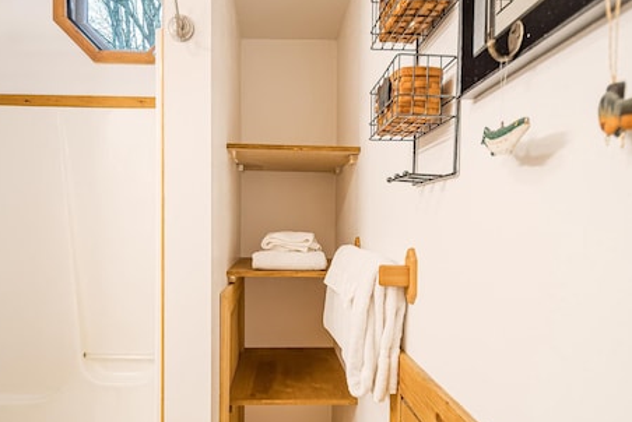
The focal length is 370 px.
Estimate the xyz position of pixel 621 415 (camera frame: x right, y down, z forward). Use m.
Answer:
(0.29, 0.20, 0.36)

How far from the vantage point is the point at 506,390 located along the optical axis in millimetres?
536

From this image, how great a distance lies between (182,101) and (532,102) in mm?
909

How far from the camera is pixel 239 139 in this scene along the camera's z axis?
188 cm

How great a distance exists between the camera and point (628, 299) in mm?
362

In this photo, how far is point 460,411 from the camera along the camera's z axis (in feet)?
2.09

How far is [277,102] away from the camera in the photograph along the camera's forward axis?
194 cm

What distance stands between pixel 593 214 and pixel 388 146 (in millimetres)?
734

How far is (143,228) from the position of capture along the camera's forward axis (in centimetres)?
179

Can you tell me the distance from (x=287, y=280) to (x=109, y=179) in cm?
101

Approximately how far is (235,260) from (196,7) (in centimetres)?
105

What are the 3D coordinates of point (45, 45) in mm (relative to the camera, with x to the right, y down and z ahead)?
(-1317, -802, 1734)

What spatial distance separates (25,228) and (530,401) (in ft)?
6.91

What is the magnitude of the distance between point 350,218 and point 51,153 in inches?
57.9

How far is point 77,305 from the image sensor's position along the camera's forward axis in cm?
174

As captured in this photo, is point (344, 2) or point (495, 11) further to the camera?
point (344, 2)

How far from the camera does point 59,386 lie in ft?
5.59

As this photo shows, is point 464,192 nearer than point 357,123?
Yes

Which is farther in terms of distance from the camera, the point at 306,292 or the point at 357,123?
the point at 306,292

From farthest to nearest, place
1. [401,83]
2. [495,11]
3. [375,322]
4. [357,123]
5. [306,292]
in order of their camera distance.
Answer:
[306,292] → [357,123] → [375,322] → [401,83] → [495,11]

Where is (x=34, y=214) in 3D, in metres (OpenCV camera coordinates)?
(-1.38, 0.02, 1.72)

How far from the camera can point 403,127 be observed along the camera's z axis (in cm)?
83

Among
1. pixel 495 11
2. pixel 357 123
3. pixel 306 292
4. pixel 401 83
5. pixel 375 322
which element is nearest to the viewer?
pixel 495 11
